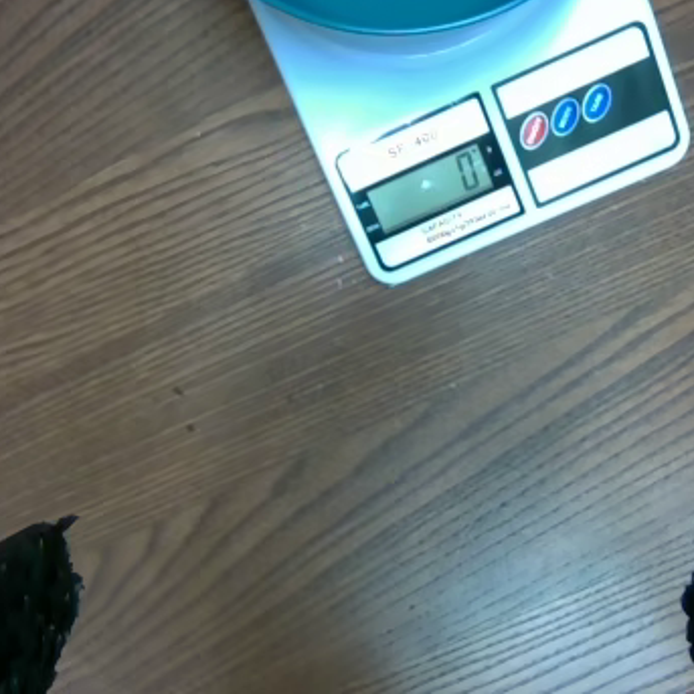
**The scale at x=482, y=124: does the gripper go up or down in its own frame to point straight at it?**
up

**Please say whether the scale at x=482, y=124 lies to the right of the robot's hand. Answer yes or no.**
Yes.

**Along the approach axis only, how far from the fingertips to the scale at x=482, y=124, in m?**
0.220

